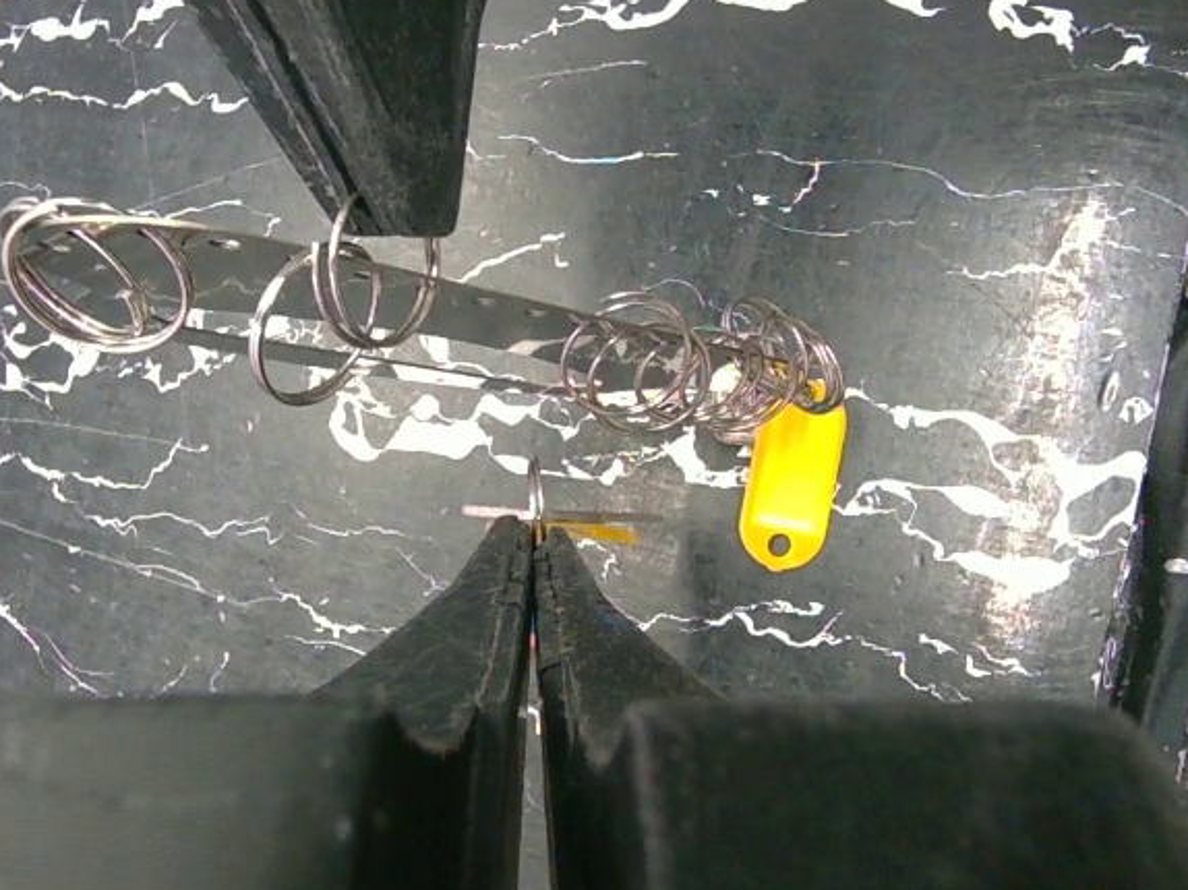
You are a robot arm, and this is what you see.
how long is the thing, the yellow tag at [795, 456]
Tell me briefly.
41mm.
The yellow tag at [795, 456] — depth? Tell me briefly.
It's about 227mm away.
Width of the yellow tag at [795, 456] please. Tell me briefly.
Roughly 21mm.
